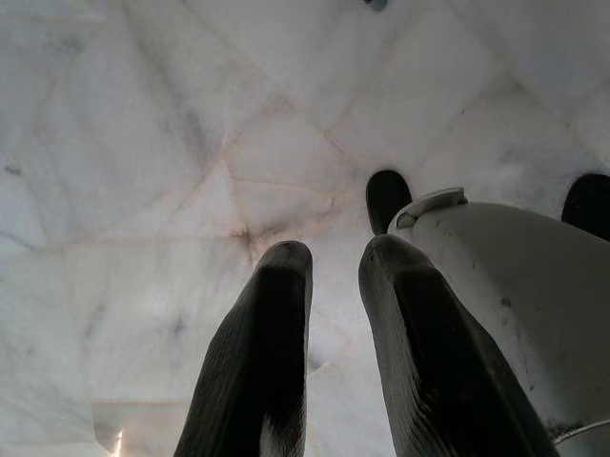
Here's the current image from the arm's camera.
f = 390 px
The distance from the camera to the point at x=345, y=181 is 627 millimeters.
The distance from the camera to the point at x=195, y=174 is 658 millimeters.
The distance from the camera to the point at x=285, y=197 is 644 millimeters.
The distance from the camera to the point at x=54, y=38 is 647 millimeters.
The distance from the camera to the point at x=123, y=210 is 685 millimeters.
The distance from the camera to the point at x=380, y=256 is 84 millimeters.
